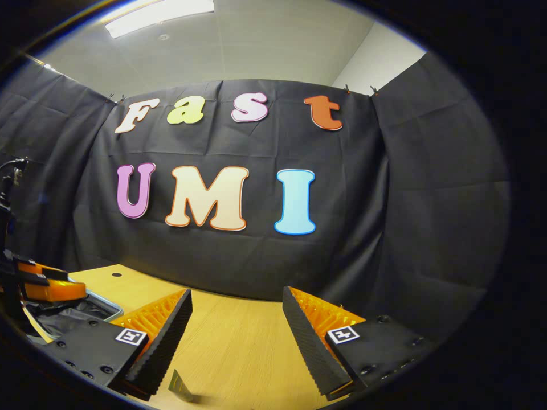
Q1. depth of the spot at x=306, y=204
A. 18 cm
B. 37 cm
C. 76 cm
A1. C

Q2. depth of the spot at x=111, y=180
A. 113 cm
B. 71 cm
A2. B

Q3. depth of the spot at x=322, y=192
A. 77 cm
B. 158 cm
A3. A

Q4. depth of the spot at x=297, y=323
A. 5 cm
B. 11 cm
C. 7 cm
D. 16 cm
A4. B

Q5. depth of the spot at x=384, y=227
A. 77 cm
B. 43 cm
A5. A

Q6. depth of the spot at x=122, y=241
A. 68 cm
B. 123 cm
A6. A

Q7. Is the spot at x=329, y=251 more distant from the camera than 200 cm?
A. No
B. Yes
A7. A

